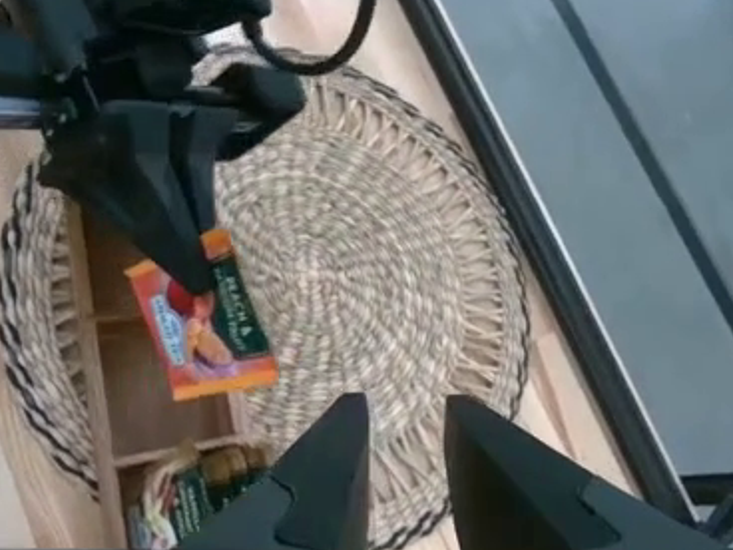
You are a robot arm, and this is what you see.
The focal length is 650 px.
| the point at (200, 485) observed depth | 31.2 centimeters. |
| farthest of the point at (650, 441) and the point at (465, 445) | The point at (650, 441). |
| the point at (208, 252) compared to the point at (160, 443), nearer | The point at (208, 252). |
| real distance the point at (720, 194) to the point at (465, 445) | 226.5 centimeters. |
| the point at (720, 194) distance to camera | 205.8 centimeters. |
